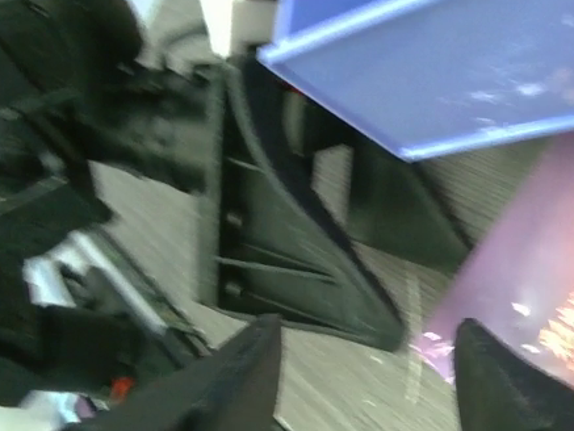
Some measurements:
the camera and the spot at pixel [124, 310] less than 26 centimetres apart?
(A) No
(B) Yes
A
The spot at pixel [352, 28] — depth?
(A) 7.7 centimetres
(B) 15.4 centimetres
B
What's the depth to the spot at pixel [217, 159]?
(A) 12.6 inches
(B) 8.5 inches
B
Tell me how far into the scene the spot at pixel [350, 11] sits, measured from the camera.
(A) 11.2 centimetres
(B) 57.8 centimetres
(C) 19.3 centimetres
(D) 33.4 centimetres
C
